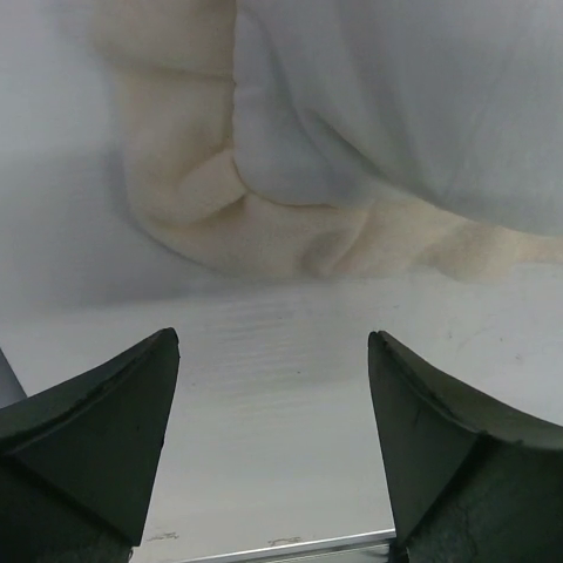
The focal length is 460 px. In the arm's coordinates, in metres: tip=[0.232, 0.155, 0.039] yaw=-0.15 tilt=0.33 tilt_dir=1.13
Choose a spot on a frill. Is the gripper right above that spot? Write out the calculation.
Frill: pixel (270, 235)
Where the gripper would land: (271, 293)
Offset right in the image ≈ 0.000 m
Offset up in the image ≈ 0.028 m
Image right, in the arm's axes = (cos(yaw), sin(yaw)) = (cos(-0.15), sin(-0.15)) = (0.989, -0.149)
Image up, in the arm's axes = (-sin(yaw), cos(yaw)) = (0.149, 0.989)
Move = offset right × image right + offset up × image up = 0.000 × (0.989, -0.149) + 0.028 × (0.149, 0.989) = (0.004, 0.028) m
Target = tip + move = (0.232, 0.155) + (0.004, 0.028) = (0.236, 0.183) m
Length of the move = √(0.004² + 0.028²) = 0.028 m
Lined up (within 0.02 m)? 0.028 ≥ 0.02, so no
